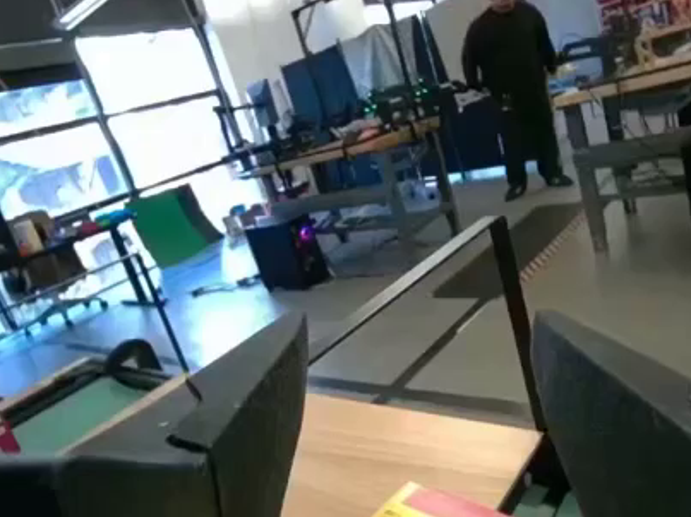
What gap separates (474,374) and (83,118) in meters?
3.987

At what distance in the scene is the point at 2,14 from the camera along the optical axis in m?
4.368

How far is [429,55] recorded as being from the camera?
3460mm

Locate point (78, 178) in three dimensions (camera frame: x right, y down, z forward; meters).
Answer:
(-2.133, -0.640, 4.596)

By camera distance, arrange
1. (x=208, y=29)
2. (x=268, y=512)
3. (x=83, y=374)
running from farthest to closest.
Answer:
(x=208, y=29), (x=83, y=374), (x=268, y=512)

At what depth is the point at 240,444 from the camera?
2.76 inches

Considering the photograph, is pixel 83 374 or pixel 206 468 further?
pixel 83 374

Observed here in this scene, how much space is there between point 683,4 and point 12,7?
15.104 feet

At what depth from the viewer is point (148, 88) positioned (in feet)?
15.690

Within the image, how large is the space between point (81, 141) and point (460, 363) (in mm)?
3835

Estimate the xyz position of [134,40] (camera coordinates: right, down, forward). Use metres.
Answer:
(-1.742, -1.817, 4.714)

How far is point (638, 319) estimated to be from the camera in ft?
6.465

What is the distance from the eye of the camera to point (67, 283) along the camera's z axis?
145.08 inches

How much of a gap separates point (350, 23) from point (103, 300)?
257.3 cm

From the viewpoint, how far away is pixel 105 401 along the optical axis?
0.659 m

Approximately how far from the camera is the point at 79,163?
4601mm

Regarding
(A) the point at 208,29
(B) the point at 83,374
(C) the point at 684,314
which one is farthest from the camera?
(A) the point at 208,29

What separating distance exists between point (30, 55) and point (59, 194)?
1087mm

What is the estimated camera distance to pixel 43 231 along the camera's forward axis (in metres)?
3.718

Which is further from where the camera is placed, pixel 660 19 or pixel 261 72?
pixel 261 72

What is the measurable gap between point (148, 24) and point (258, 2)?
36.95 inches

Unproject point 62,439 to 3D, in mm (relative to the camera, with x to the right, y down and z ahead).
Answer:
(-292, 188, 598)
